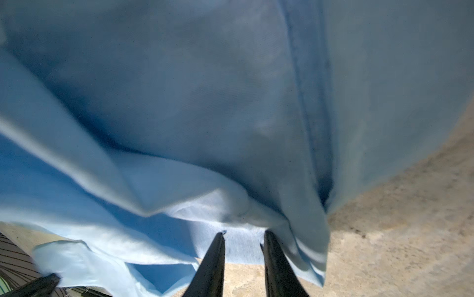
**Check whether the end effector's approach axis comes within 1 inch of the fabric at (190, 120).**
No

